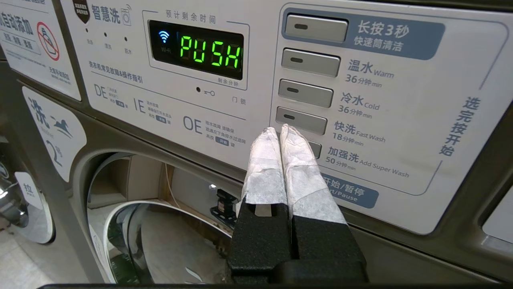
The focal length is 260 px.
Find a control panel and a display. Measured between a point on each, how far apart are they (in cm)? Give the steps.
Control panel: at (400, 100), depth: about 12.6 cm
Display: at (211, 51), depth: about 16.6 cm
Gap across the image: about 10.8 cm
Depth gap = 16.6 - 12.6 = 4.0 cm
Straight-line distance = sqrt(gap across the image^2 + depth gap^2) = sqrt(10.8^2 + 4.0^2) = 11.5 cm
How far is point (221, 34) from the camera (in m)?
0.16
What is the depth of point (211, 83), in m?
0.17
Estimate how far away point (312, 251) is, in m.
0.07
